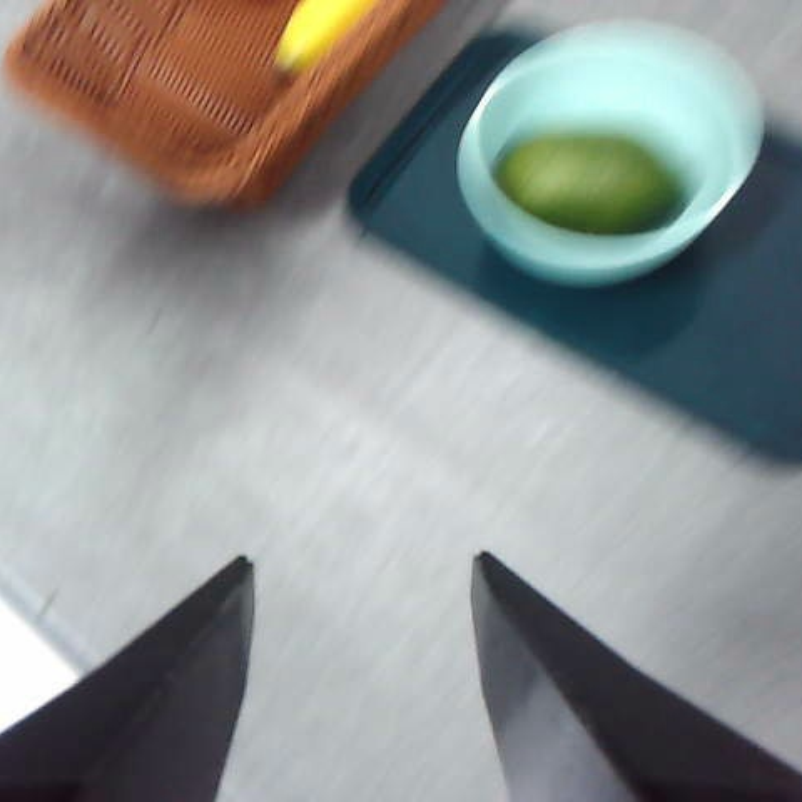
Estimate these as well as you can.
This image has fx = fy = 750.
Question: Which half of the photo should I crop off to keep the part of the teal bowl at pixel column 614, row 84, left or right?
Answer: left

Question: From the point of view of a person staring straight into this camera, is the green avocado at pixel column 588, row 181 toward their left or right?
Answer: left

